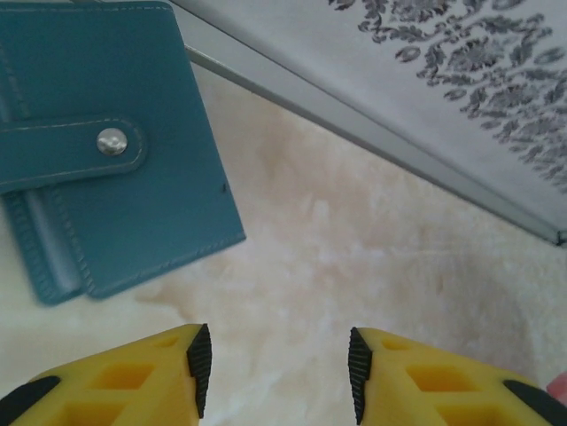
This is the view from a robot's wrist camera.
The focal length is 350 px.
What's the distance to point 205,144 from the camera position? Use mm. Digits only. -> 145
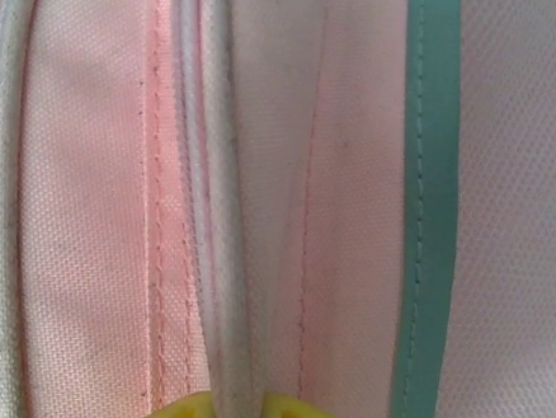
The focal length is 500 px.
What's the distance to point 67,267 from the camera position? Use mm. Digits only. -> 102
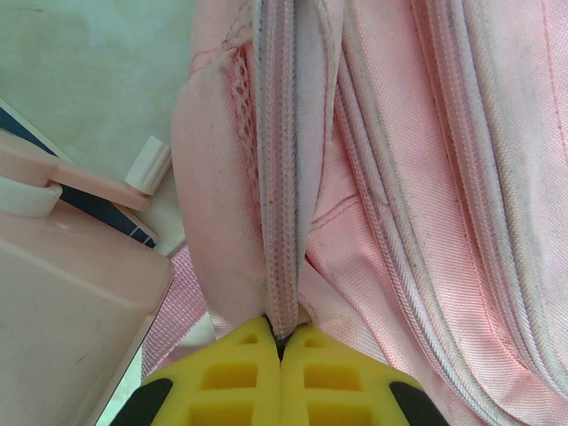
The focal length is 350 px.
What's the distance to point 178,40 from the camera position? Use mm. Digits only. -> 132
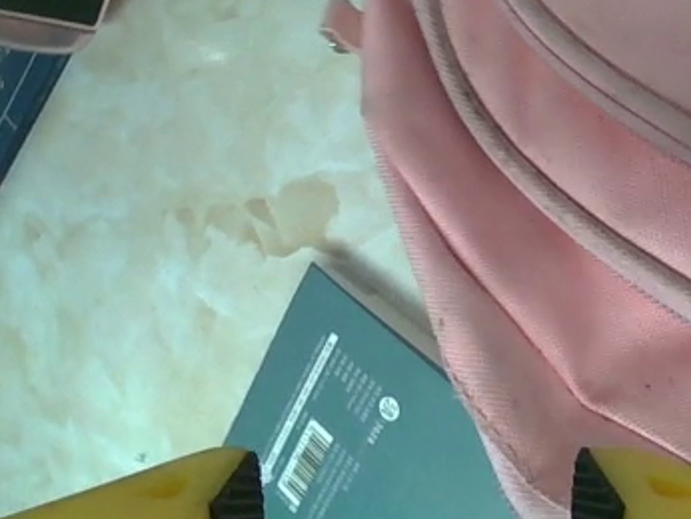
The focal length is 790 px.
What's the distance to point 292,58 from the camera position? Use mm. Digits only. -> 261
